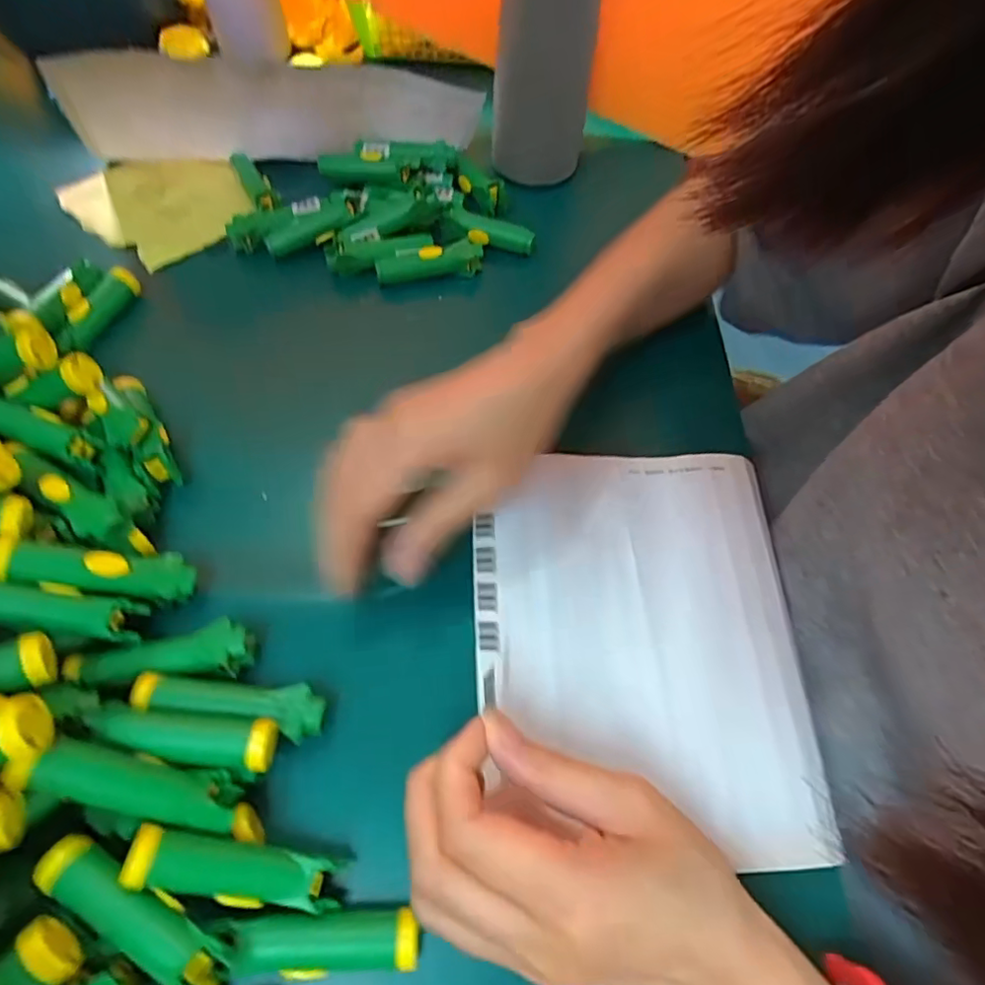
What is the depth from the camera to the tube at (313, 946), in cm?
22.0
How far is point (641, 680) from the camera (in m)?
0.284
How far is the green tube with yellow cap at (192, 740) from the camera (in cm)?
23.7
